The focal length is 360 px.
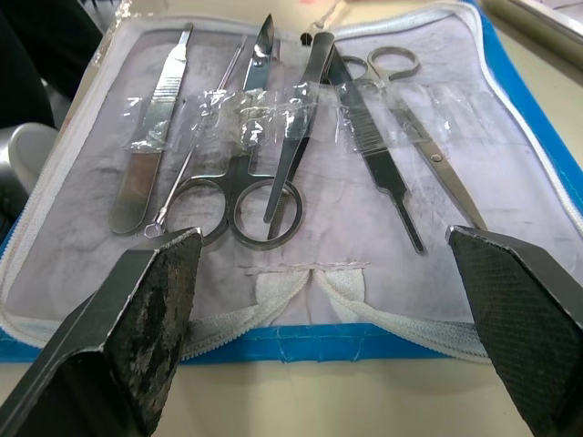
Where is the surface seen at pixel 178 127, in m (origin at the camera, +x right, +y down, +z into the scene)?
(-0.041, -0.032, 0.133)

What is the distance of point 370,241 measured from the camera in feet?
0.347

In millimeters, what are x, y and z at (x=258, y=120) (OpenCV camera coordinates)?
(-12, -34, 131)

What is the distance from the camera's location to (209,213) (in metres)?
0.113

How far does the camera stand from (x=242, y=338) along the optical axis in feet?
0.299

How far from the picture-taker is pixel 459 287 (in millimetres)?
96

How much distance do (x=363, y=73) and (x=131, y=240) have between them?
0.115 meters

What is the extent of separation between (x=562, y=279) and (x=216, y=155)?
10.1cm

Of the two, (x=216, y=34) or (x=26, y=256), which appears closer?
(x=26, y=256)

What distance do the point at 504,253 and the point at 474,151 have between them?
6.1 centimetres

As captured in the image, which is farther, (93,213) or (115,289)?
(93,213)

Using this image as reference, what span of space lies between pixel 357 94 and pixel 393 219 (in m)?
0.059

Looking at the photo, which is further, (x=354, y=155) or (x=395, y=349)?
(x=354, y=155)

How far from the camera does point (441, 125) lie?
132 mm

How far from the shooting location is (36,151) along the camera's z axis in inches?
12.20

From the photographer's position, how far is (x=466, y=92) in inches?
5.66

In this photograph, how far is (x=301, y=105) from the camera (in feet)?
0.444
